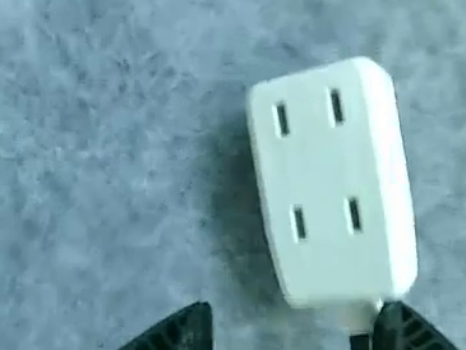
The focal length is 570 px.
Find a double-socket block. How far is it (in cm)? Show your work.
Position in the image: (324, 124)
Edge pixels: (314, 68), (352, 303)
Size in pixels = √((352 − 314)² + (303 − 68)²) = 238 px
Physical size ≈ 4.9 cm
Depth = focal length × physical size / size in pixels = 570 × 4.9 / 238 = 11.7 cm
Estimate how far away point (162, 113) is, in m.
0.136
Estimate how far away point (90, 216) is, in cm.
13.3
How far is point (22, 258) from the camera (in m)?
0.130
